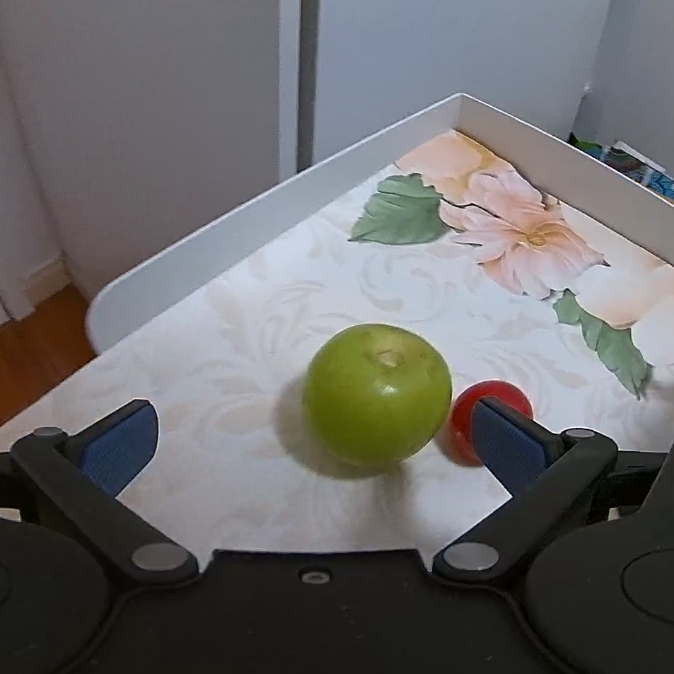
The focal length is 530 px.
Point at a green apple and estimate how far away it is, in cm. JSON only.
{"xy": [376, 387], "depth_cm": 16.5}
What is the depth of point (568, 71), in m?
0.81
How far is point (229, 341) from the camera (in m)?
0.23
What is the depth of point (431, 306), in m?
0.25
